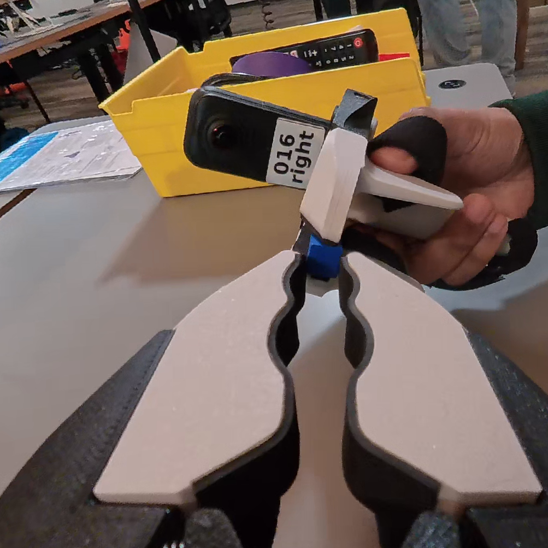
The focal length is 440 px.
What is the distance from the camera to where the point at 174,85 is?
21.45 inches

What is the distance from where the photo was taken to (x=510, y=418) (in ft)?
0.23

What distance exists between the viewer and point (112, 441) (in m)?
0.07

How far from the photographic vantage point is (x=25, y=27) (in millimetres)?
2802

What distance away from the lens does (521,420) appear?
69 mm

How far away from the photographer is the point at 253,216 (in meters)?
0.41

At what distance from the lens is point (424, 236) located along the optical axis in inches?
8.57

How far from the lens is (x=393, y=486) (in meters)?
0.07

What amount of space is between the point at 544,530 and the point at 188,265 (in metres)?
0.34

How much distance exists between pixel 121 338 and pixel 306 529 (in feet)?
0.63

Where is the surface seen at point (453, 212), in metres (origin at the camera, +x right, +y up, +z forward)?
(0.090, 0.030, 0.209)

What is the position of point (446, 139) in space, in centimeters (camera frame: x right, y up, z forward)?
(7.9, 6.0, 19.2)

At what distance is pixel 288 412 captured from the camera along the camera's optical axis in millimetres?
76

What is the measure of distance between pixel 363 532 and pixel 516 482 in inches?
5.64

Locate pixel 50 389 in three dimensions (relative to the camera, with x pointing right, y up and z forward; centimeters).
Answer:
(-14.0, -7.6, 30.1)
